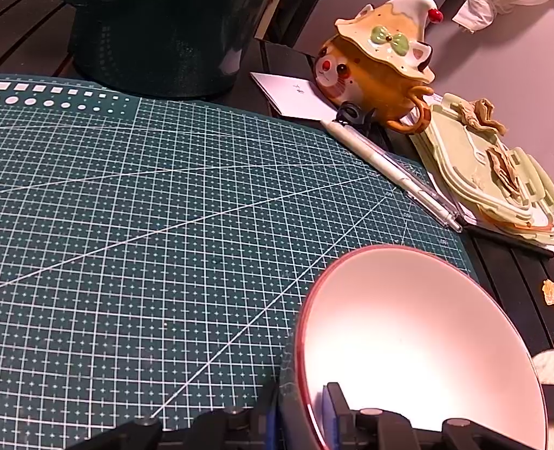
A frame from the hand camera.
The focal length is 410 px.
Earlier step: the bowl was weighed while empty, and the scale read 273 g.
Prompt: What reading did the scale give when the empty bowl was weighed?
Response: 273 g

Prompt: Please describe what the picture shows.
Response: A white bowl with a reddish rim is at the gripper over a green gridded mat, with a dark round container, a pen and an orange animal-shaped mug with a decorative lid nearby.

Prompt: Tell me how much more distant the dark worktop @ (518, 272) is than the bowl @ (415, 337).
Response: Close to 15.5 cm.

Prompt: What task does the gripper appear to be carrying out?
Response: The gripper appears to be grasping or moving a white bowl by its rim.

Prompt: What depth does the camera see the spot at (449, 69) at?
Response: It's about 147.4 cm away.

